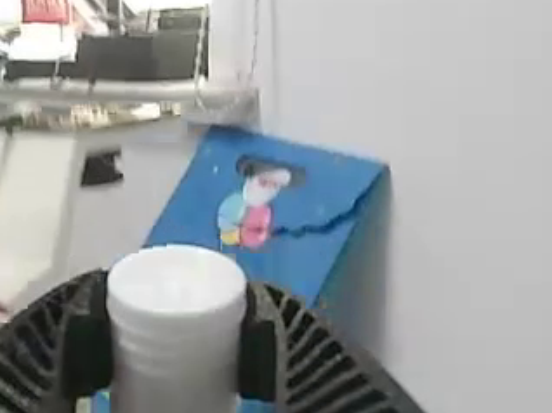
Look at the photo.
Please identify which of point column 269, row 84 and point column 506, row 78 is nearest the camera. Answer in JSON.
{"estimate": "point column 506, row 78"}

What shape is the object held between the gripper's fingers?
It is a cylinder with a round, flat top.

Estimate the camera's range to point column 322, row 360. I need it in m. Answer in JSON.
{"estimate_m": 0.108}

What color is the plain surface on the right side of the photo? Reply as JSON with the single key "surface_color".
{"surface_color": "light gray"}

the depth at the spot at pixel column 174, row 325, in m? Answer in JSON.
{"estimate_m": 0.113}

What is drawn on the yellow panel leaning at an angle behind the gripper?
The panel is actually blue, and it has a cartoon figure with dark hair or a dark hat on it.

